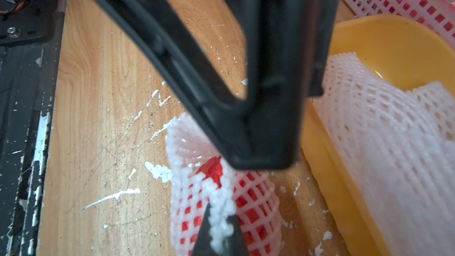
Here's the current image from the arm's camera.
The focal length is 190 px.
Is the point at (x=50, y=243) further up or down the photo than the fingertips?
down
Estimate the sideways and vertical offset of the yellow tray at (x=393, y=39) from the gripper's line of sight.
right: 18 centimeters, then up: 6 centimeters
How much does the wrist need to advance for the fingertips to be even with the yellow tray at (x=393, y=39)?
about 15 centimeters
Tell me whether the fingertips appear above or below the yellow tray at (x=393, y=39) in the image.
below
